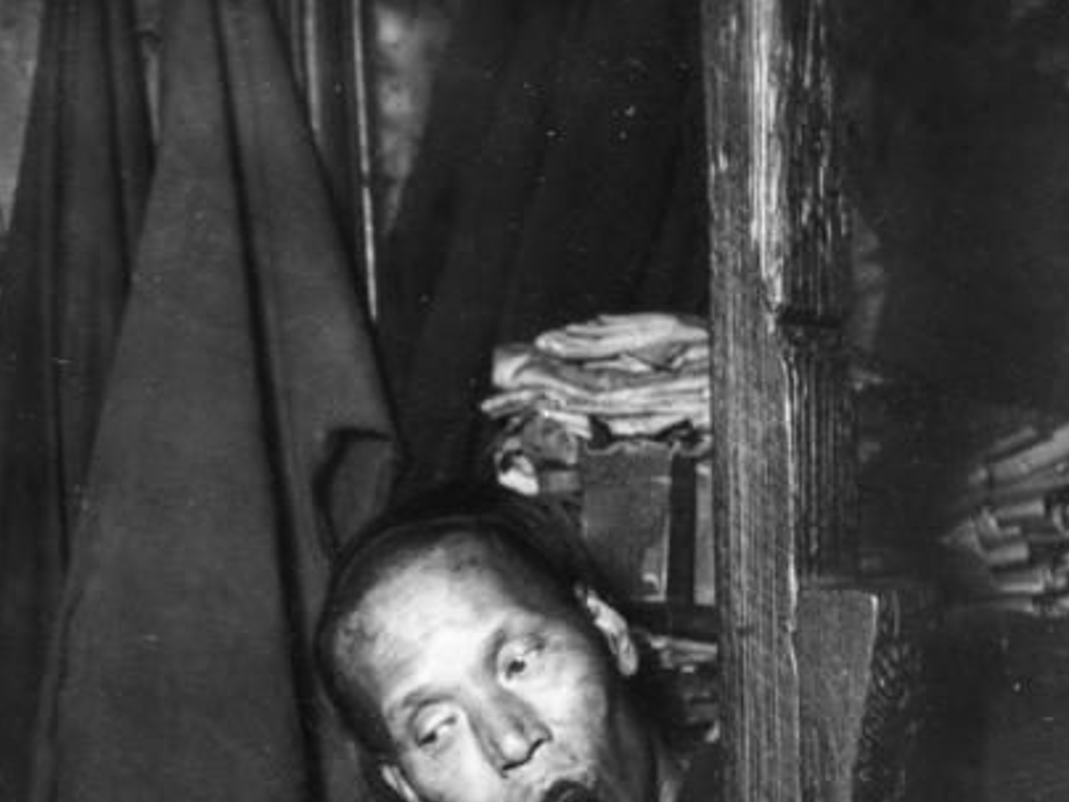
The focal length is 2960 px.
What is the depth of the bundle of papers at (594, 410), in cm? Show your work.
Opposite edges: (485, 427), (710, 368)
True size ≈ 34.1 cm
Size in pixels = √((710 - 485)² + (427 - 368)²) = 233 px
Distance from the camera = focal length × true size / size in pixels = 2960 × 34.1 / 233 = 433.2 cm
